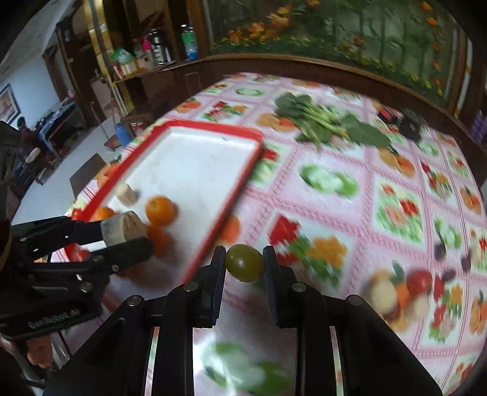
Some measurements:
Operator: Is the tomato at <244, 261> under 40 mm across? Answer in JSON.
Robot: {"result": true}
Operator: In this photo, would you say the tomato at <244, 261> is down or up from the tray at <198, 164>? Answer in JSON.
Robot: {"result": "down"}
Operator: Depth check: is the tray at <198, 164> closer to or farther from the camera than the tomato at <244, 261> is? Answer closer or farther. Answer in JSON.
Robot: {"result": "farther"}
